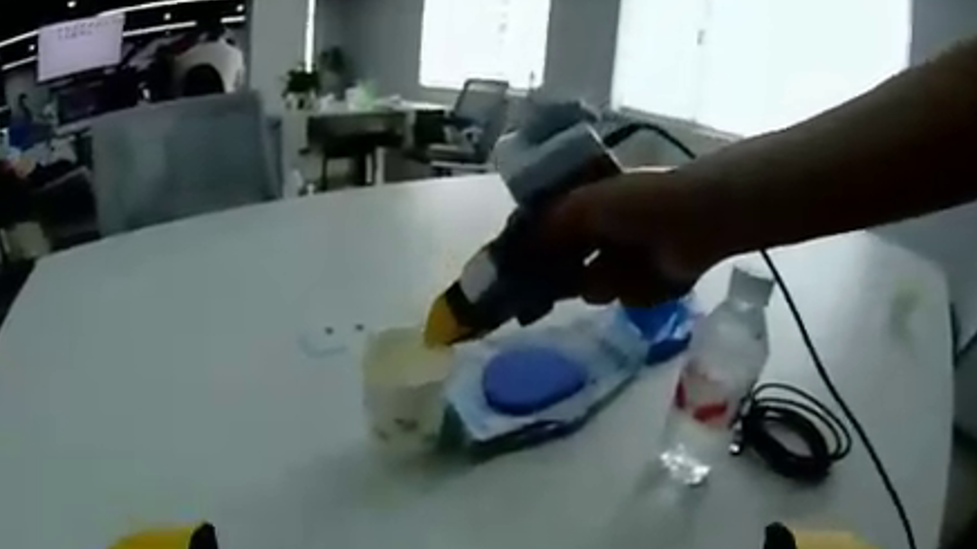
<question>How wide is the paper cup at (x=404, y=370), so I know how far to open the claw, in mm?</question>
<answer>56 millimeters</answer>
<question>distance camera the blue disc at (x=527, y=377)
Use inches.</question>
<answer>17 inches</answer>
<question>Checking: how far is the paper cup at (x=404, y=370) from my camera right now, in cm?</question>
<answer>31 centimeters</answer>
